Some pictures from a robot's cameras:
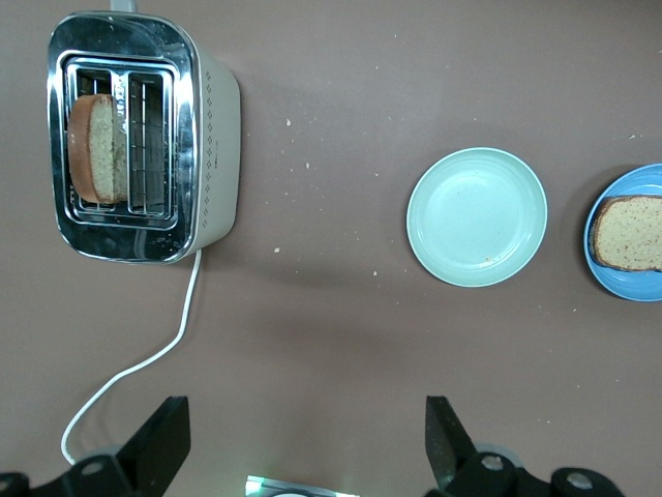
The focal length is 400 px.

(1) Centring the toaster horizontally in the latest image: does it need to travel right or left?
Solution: Right
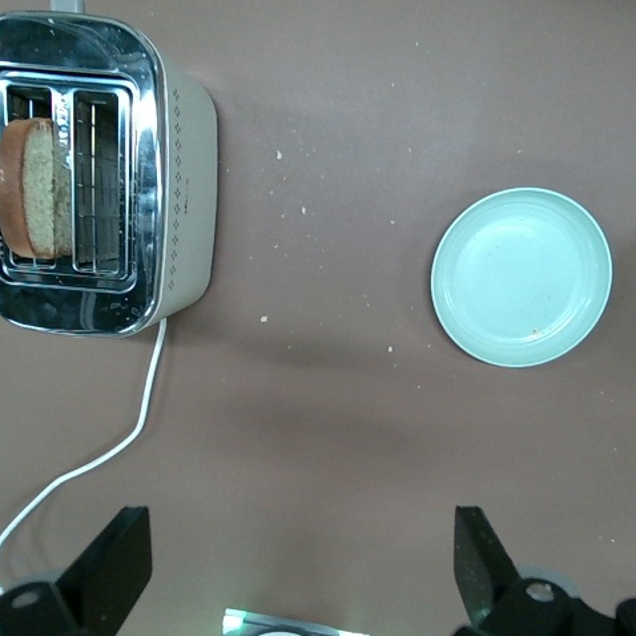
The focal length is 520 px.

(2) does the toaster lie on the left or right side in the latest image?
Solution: Left
